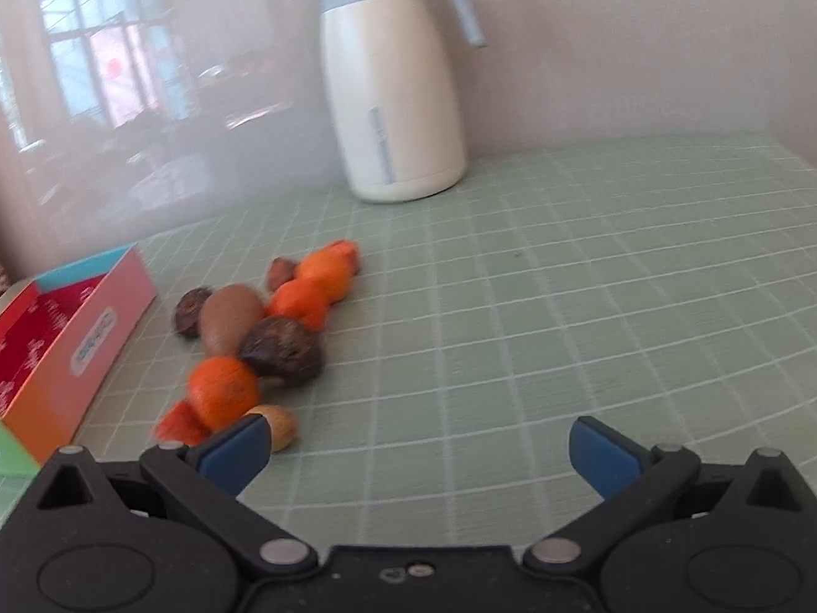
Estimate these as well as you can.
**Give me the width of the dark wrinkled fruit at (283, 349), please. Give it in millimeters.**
48 mm

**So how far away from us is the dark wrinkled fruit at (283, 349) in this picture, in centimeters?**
24.3 cm

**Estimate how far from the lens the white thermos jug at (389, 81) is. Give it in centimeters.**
39.5 cm

